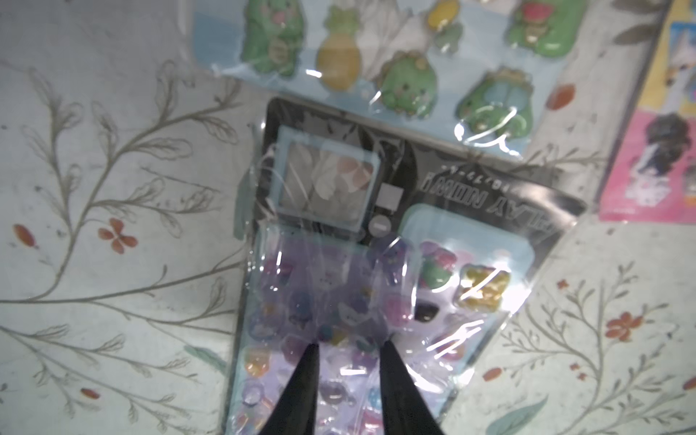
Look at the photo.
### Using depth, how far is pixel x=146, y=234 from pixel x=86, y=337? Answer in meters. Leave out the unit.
0.056

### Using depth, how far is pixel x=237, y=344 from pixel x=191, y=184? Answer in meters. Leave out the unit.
0.060

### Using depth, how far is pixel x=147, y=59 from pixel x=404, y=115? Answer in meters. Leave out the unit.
0.071

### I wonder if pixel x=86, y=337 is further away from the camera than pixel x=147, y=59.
yes

